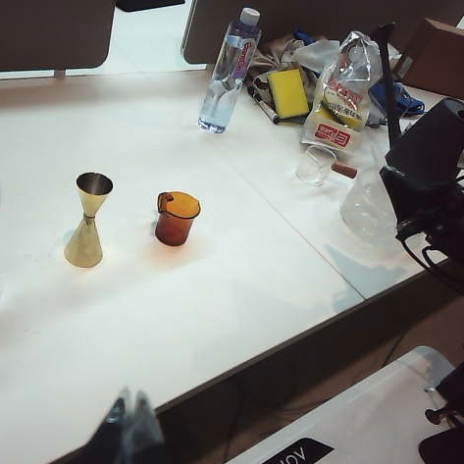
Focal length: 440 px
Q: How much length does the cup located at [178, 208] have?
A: close to 7.9cm
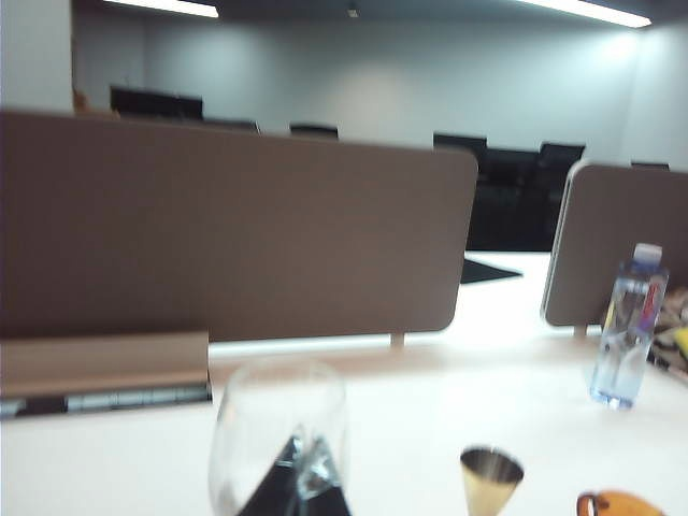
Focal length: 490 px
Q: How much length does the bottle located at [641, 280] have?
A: close to 23.6cm
